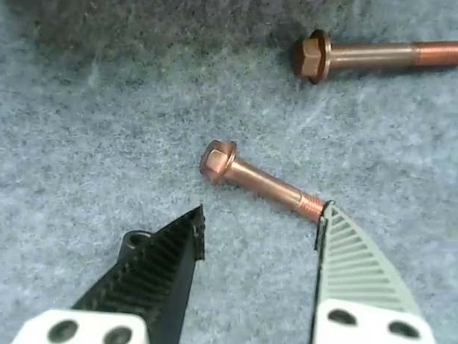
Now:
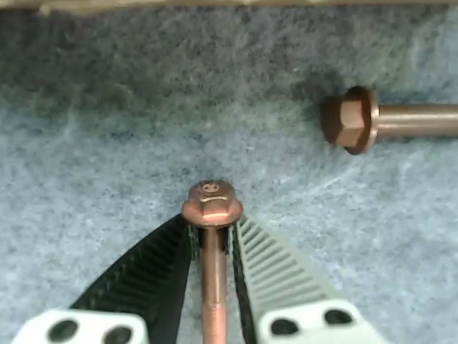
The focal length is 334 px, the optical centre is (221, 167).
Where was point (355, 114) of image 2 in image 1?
[313, 47]
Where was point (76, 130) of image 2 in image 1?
[98, 79]
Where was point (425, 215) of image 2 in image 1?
[383, 140]
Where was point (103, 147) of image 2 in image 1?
[119, 93]
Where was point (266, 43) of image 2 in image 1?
[244, 3]
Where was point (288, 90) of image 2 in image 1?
[263, 39]
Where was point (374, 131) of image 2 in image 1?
[328, 61]
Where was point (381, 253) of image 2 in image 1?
[351, 177]
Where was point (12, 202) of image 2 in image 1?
[43, 146]
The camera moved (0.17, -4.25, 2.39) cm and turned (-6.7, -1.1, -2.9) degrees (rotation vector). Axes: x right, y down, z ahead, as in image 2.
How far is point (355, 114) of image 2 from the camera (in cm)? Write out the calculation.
In image 1: (313, 47)
Lens distortion: small
Corrected for the turn = (313, 47) rotated by (6.7, 1.1, 2.9) degrees = (332, 5)
Shift in y = 5 - 114 = -109 px
Pixels from centre = 5 - 167 = -162 px
Depth = (focal length * move down - pixels from centre * move ahead) / shift = (334 * (-4.25) - (-162) * 2.39) / (-109) = (-1419.5 - (-387.18)) / (-109) = -1032.32 / (-109) = 9.5 cm
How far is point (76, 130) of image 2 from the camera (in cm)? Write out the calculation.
In image 1: (98, 79)
Lens distortion: small
Corrected for the turn = (98, 79) rotated by (6.7, 1.1, 2.9) degrees = (106, 30)
Shift in y = 30 - 130 = -100 px
Pixels from centre = 30 - 167 = -137 px
Depth = (focal length * move down - pixels from centre * move ahead) / shift = (334 * (-4.25) - (-137) * 2.39) / (-100) = (-1419.5 - (-327.43)) / (-100) = -1092.07 / (-100) = 10.9 cm
